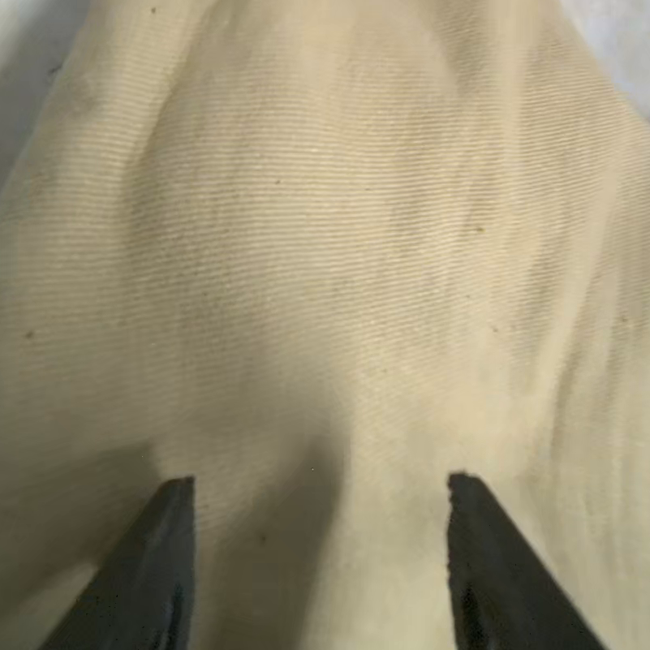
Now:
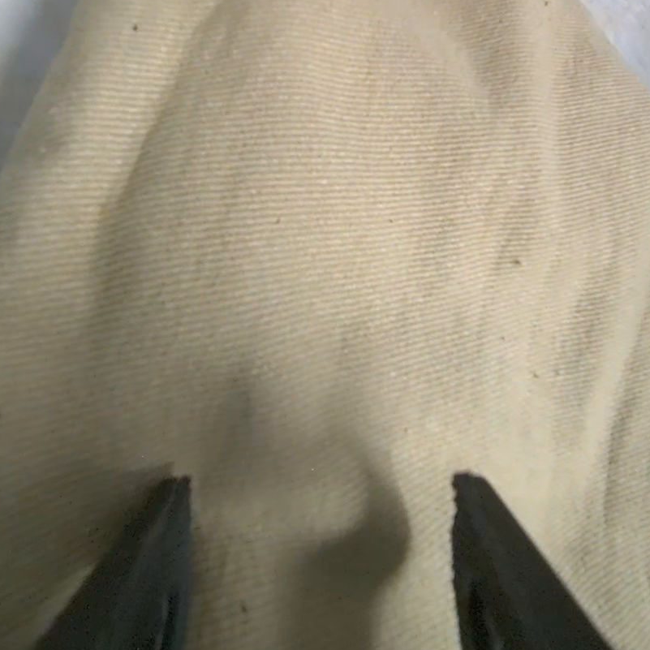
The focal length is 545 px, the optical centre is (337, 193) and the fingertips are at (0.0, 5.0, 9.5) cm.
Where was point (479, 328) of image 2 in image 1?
[447, 287]
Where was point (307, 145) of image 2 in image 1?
[302, 118]
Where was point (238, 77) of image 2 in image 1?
[241, 56]
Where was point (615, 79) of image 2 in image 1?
[576, 66]
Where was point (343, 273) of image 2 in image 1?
[332, 232]
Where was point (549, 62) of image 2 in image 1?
[515, 50]
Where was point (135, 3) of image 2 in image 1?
out of view
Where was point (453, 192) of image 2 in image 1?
[424, 166]
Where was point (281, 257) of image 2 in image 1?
[282, 213]
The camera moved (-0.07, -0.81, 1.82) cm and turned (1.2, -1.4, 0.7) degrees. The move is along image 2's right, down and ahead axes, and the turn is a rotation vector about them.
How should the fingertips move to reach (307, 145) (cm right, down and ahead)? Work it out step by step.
Match in image 1: (302, 118)
Lens distortion: small, but non-square pixels can throw off triangulation
Depth ~ 12.4 cm
Right of the camera = (x - centre x) * depth / focal length = (307 - 337) * 12.4 / 545 = -0.7 cm
Down from the camera = (y - centre y) * depth / focal length = (145 - 193) * 12.4 / 545 = -1.1 cm
Offset = (right, down, depth) - fingertips = (-0.7, -1.1, 12.4) - (0.0, 5.0, 9.5) = (-0.7, -6.1, 2.9) cm
Between the fingers? no
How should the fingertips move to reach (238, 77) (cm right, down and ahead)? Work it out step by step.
Match in image 1: (241, 56)
Lens distortion: small, but non-square pixels can throw off triangulation
Depth ~ 12.3 cm
Right of the camera = (x - centre x) * depth / focal length = (238 - 337) * 12.3 / 545 = -2.2 cm
Down from the camera = (y - centre y) * depth / focal length = (77 - 193) * 12.3 / 545 = -2.6 cm
Offset = (right, down, depth) - fingertips = (-2.2, -2.6, 12.3) - (0.0, 5.0, 9.5) = (-2.2, -7.6, 2.8) cm
Between the fingers? no
